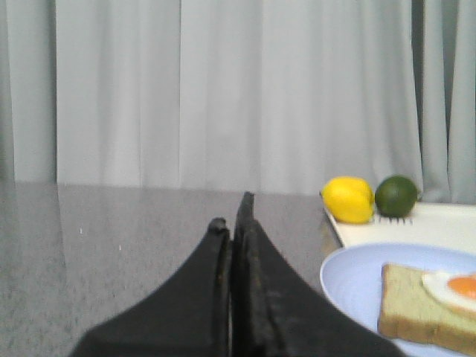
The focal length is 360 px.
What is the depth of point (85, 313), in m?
0.335
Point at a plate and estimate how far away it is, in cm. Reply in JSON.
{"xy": [351, 280], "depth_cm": 38.6}
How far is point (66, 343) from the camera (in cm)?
29.2
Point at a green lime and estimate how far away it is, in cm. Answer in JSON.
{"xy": [397, 193], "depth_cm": 61.9}
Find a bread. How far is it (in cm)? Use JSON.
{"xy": [412, 316], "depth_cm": 29.8}
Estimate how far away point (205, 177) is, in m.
0.815
